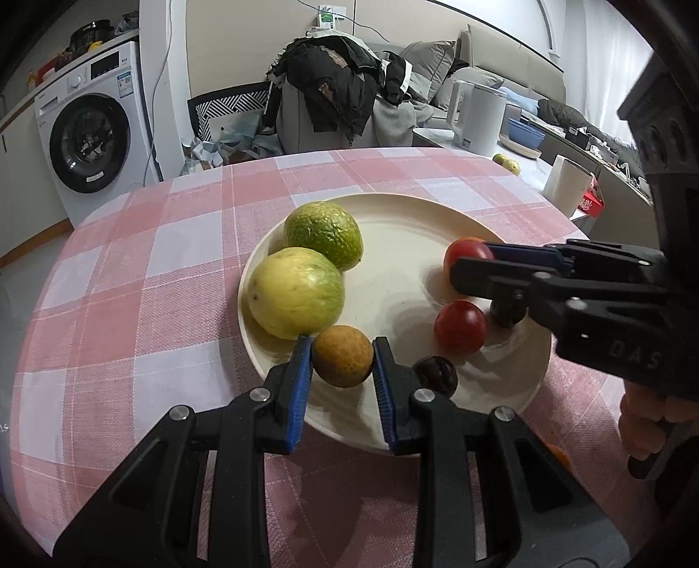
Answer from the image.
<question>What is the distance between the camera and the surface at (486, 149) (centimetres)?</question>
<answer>70.5</answer>
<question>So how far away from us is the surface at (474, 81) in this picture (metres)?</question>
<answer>1.232</answer>
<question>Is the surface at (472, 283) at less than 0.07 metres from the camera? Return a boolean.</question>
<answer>False</answer>
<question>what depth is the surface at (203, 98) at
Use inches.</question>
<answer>48.5</answer>
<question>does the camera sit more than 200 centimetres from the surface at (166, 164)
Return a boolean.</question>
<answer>False</answer>
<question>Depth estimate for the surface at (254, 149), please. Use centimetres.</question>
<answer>133.8</answer>
